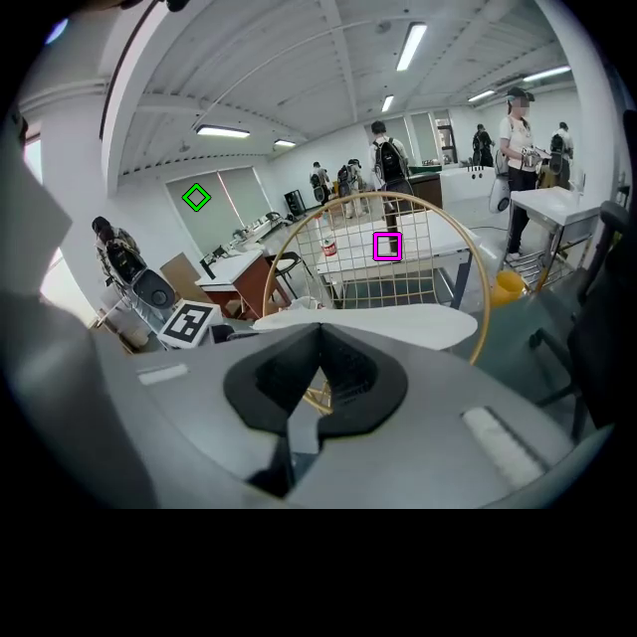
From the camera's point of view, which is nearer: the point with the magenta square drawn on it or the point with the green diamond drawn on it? point with the magenta square drawn on it
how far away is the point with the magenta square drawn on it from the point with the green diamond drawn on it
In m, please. 4.13
